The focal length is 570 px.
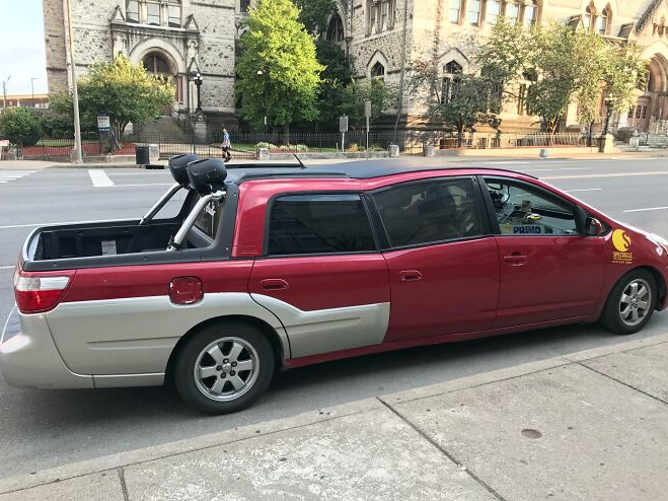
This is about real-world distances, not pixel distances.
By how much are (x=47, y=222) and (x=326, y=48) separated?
35233mm

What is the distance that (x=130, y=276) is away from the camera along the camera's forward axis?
343 cm

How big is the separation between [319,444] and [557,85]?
37.5m

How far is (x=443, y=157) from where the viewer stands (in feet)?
109

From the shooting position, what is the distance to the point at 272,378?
4.30 m

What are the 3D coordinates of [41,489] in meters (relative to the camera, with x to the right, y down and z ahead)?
(-1.44, 1.17, 2.78)

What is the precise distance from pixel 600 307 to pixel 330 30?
45.7m

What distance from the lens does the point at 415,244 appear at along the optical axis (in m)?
4.27

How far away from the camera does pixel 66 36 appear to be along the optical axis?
126ft

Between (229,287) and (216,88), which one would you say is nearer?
(229,287)

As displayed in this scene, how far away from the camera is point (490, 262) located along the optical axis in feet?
14.7

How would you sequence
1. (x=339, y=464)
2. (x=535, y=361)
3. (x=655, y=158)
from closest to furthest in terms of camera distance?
(x=339, y=464)
(x=535, y=361)
(x=655, y=158)

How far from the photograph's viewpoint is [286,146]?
35.9 metres

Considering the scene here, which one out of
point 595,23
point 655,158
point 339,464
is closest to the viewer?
point 339,464

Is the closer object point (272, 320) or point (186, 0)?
point (272, 320)

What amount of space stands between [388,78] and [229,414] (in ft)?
124

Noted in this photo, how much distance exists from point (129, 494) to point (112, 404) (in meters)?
1.37

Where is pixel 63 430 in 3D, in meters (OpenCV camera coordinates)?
(-1.74, 1.15, 3.64)

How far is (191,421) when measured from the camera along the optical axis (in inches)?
147

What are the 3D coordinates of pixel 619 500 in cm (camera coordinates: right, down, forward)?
(139, 122, 277)

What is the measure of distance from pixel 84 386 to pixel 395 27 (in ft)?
125

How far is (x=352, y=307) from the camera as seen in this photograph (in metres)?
4.02

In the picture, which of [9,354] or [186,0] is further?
[186,0]
